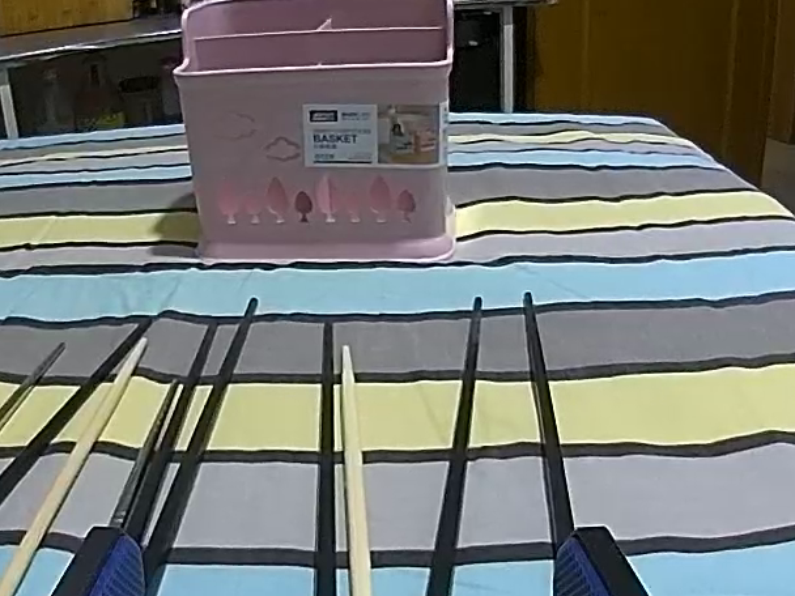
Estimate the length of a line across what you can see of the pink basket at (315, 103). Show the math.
Real size ≈ 13.7 cm
Edge pixels: (186, 126), (445, 124)
Size in the image = √((445 - 186)² + (126 - 124)²) = 259 px
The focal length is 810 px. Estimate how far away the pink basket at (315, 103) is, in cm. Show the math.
Distance = focal length · real size / size in the image = 810 · 13.7 / 259 = 42.8 cm
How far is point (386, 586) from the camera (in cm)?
23.2
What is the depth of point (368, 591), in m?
0.228
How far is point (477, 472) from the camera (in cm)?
27.5
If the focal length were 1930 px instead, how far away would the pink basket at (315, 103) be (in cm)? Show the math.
Distance = focal length · real size / size in the image = 1930 · 13.7 / 259 = 102.1 cm
